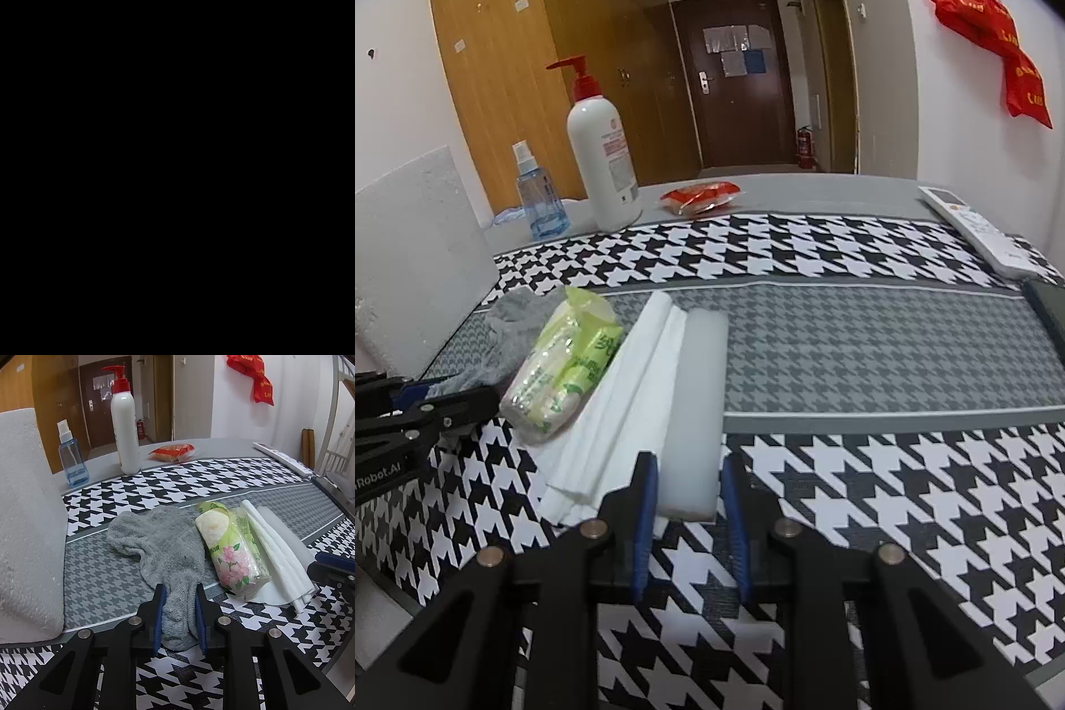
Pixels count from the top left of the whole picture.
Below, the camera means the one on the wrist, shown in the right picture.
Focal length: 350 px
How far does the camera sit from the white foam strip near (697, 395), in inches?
5.7 in.
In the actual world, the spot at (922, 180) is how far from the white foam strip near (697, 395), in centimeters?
130.5 cm.
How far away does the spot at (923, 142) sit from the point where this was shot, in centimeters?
86.7 cm.
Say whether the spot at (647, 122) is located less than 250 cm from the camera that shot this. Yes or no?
Yes.
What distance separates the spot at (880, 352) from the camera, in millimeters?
166 mm.
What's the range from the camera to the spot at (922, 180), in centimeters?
96.3 cm.
